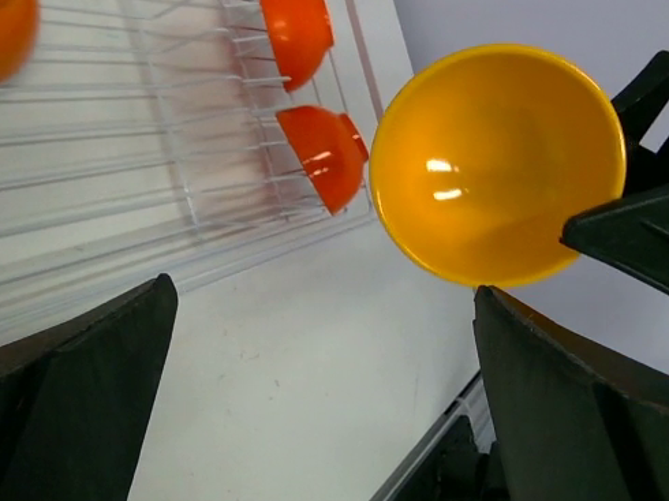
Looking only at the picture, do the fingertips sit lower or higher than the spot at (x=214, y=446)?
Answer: Higher
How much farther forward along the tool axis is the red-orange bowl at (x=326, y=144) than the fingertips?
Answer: ~28.0 centimeters
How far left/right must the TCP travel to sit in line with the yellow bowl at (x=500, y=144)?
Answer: Right 7.9 centimeters
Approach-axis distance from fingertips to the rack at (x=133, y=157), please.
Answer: ~23.9 centimeters
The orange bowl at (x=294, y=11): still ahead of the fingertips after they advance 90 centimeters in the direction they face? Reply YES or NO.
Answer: NO
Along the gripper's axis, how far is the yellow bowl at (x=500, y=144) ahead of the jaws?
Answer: ~11.6 centimeters
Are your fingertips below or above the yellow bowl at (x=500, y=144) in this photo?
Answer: Below
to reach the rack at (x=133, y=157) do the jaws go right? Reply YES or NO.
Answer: NO
